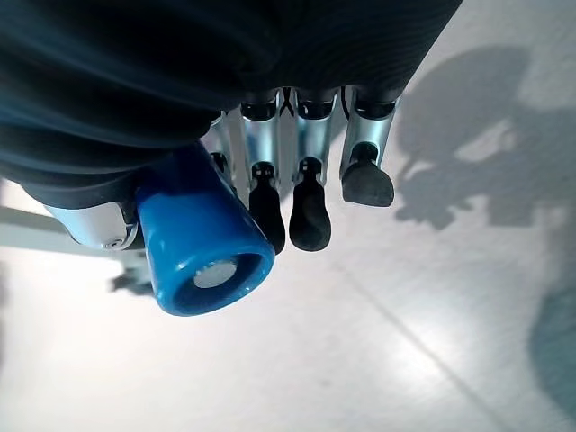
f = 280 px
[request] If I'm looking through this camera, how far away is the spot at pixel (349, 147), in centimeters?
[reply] 13.7 centimeters
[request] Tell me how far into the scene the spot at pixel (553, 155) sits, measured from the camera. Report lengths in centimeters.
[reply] 34.9 centimeters
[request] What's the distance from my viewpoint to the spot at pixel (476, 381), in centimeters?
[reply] 34.0 centimeters
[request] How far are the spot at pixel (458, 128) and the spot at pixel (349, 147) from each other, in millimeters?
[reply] 370 millimeters
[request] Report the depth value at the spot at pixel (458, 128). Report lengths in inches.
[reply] 16.1 inches
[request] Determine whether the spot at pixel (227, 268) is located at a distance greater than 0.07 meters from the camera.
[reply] yep
